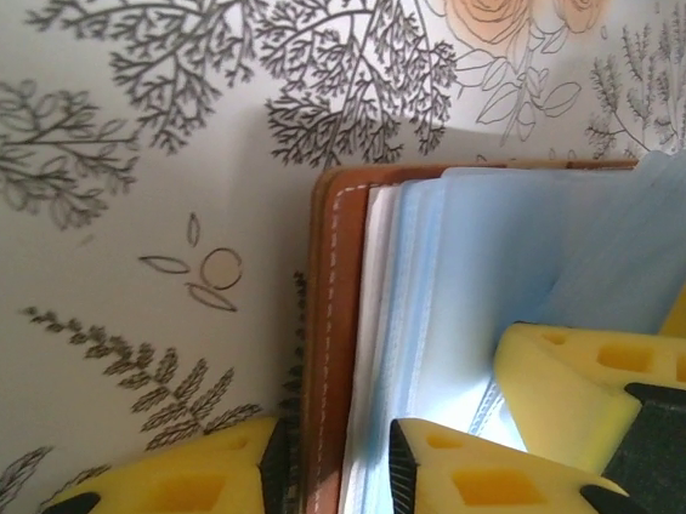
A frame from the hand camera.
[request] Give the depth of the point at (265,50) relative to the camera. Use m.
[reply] 0.075 m
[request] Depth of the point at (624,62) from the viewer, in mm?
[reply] 156 mm
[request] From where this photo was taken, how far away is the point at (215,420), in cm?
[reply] 8.4 cm
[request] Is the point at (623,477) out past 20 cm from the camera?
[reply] No
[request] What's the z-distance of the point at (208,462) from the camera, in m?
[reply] 0.071 m
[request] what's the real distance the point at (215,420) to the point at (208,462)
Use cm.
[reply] 1.3 cm
